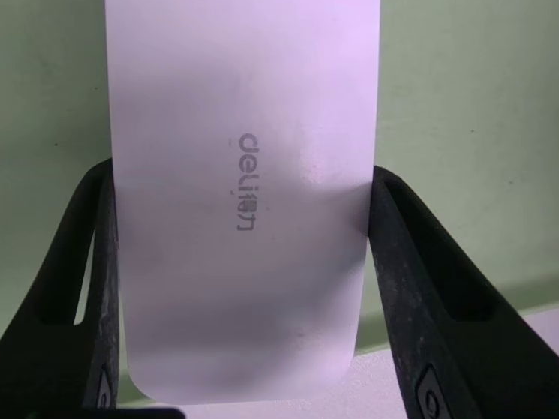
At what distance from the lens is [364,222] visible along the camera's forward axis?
0.130 m

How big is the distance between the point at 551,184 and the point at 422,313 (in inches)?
5.50

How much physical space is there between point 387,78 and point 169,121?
9.5 centimetres

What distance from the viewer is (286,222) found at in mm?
124

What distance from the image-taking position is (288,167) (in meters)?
0.120

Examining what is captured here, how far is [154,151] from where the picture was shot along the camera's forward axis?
11.3 cm

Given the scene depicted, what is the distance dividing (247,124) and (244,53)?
1.6cm

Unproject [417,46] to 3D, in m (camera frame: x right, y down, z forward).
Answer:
(0.048, -0.058, 0.178)

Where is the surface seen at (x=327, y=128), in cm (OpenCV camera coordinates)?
(1.1, -2.0, 12.0)

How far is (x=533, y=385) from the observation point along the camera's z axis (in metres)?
0.079

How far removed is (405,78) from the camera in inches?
7.06

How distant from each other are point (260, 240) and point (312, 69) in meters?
0.044

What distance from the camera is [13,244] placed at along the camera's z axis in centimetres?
15.6

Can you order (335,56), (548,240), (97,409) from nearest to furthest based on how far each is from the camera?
(97,409) → (335,56) → (548,240)

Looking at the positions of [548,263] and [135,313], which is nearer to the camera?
[135,313]

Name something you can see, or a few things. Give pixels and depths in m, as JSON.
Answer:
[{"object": "flat white case", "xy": [241, 143], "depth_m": 0.116}]

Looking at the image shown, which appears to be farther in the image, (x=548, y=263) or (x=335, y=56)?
(x=548, y=263)

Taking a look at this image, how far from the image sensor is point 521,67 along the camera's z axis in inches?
7.49
